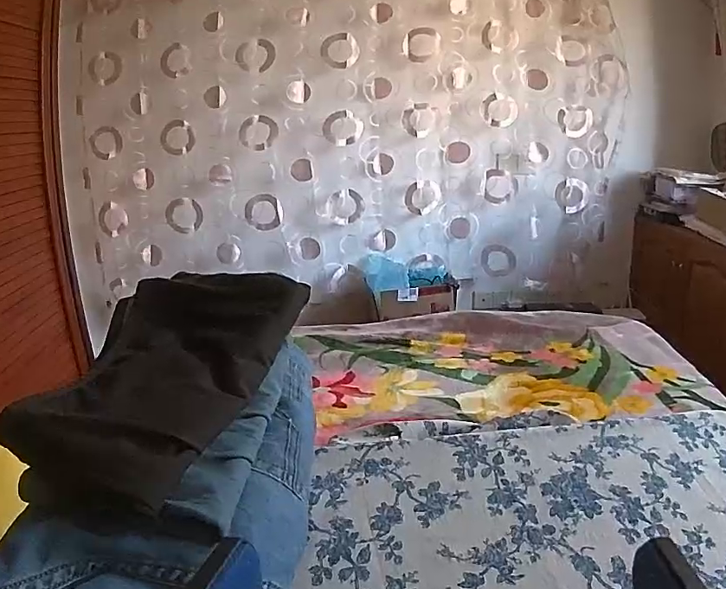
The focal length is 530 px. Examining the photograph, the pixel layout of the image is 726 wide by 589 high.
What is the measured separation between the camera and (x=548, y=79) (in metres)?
1.960

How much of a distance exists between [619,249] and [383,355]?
54.60 inches

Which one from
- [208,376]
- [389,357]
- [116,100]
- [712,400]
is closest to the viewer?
[208,376]

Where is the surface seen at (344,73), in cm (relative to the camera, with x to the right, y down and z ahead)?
(-9.3, -85.3, 194.6)

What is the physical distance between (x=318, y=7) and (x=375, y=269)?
1082 millimetres

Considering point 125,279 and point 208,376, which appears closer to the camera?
point 208,376

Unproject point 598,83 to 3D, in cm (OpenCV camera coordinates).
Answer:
(92.1, -92.8, 196.8)

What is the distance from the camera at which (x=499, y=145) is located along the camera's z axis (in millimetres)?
2037

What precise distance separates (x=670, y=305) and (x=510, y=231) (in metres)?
0.714

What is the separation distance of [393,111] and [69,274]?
1.315 metres

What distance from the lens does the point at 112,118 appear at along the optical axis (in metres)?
1.912

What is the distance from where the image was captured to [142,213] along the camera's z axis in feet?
6.643

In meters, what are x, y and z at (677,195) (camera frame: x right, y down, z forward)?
(1.234, -0.458, 1.883)

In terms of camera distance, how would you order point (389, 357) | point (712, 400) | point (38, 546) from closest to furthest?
point (38, 546) < point (712, 400) < point (389, 357)

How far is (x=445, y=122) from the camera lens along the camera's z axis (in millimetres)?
2015

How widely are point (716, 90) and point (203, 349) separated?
251.5 cm

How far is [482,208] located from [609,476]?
5.957 ft

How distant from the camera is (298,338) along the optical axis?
1.402m

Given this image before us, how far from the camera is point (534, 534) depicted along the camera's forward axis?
0.334 metres

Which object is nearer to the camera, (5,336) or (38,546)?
(38,546)

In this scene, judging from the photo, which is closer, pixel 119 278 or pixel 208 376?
pixel 208 376

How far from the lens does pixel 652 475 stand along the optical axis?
0.383 m

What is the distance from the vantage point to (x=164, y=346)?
34.6 cm
